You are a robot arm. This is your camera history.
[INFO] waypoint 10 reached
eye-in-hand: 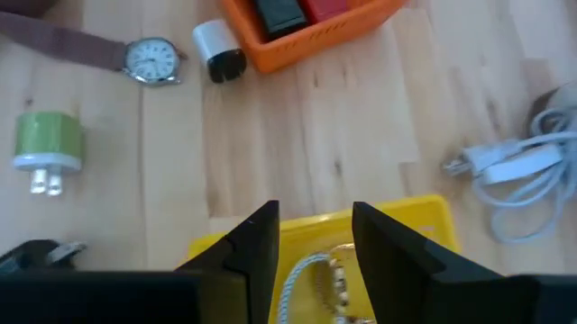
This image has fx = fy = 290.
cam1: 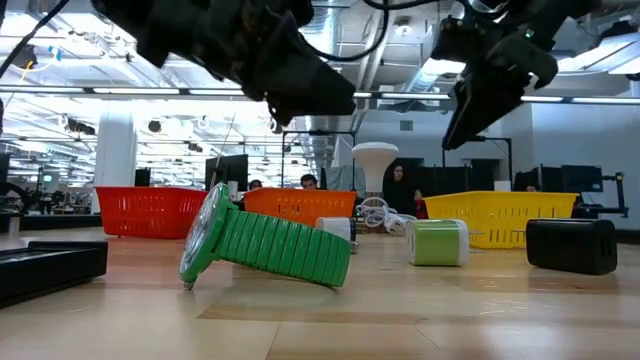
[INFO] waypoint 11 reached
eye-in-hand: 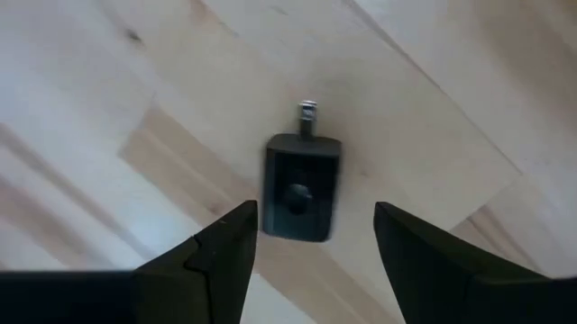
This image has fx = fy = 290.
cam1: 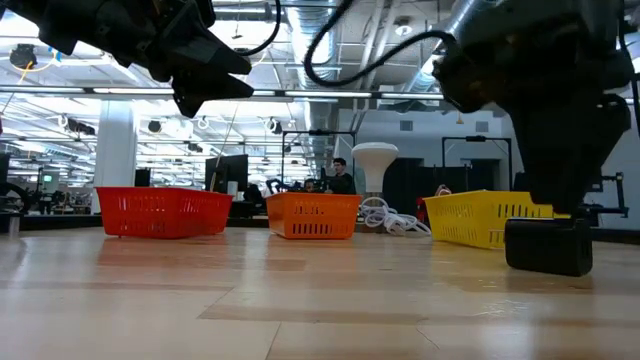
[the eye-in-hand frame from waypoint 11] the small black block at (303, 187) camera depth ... 120 mm
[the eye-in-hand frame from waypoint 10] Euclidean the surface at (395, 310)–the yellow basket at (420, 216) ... 129 mm
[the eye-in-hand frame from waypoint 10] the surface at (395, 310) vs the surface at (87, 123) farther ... the surface at (87, 123)
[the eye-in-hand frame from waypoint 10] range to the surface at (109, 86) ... 222 mm
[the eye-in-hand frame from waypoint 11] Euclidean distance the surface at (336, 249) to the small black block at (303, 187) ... 57 mm
